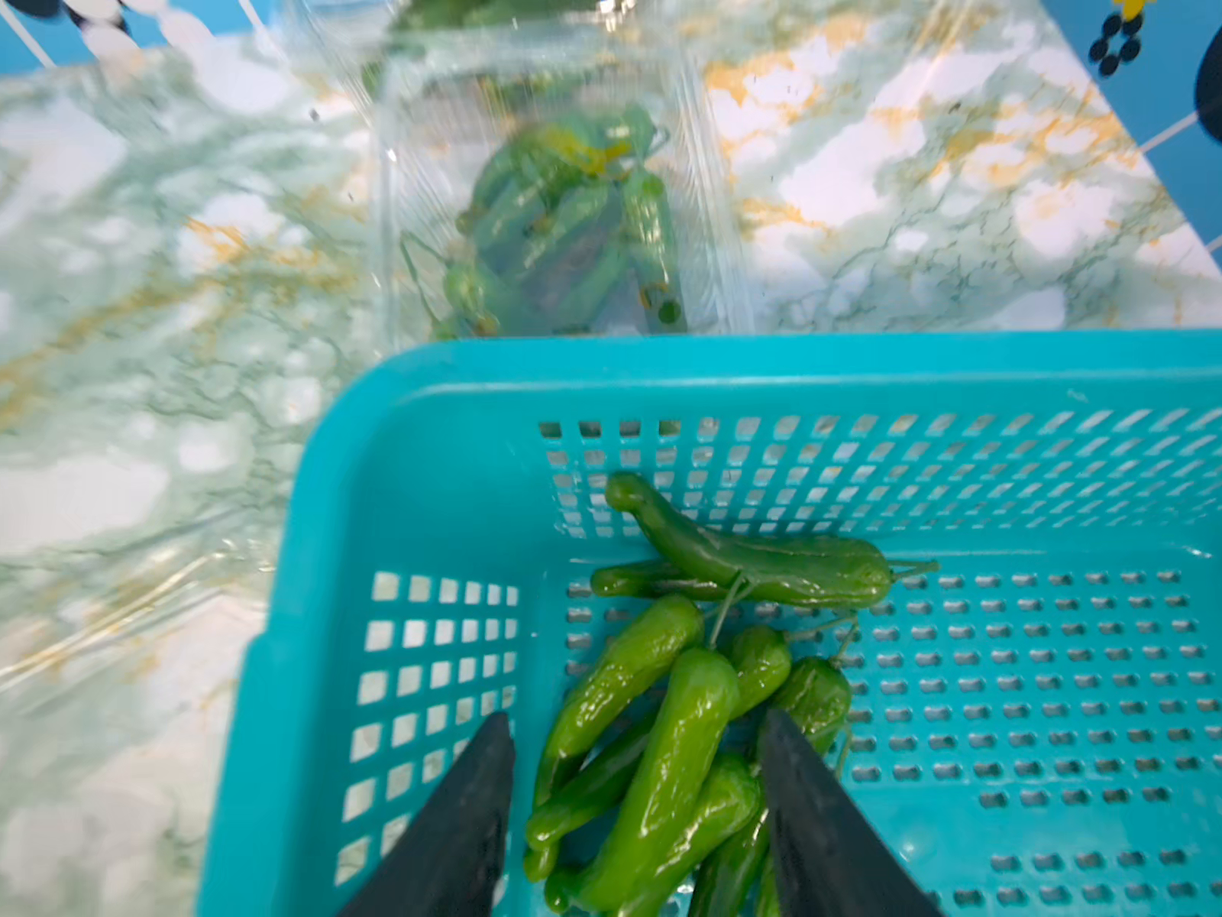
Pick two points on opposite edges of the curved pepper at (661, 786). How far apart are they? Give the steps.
True size ≈ 1.7 cm
Edges: (635, 774), (696, 803)
Size in the image = √((696 − 635)² + (803 − 774)²) = 68 px
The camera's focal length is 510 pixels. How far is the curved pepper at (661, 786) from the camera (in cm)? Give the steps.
Distance = focal length × true size ÷ size in the image = 510 × 1.7 ÷ 68 = 12.8 cm
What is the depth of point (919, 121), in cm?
28.9
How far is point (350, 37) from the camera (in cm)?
30.0
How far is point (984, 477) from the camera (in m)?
0.164
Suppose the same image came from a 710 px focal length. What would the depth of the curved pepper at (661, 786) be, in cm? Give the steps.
Distance = focal length × true size ÷ size in the image = 710 × 1.7 ÷ 68 = 17.8 cm
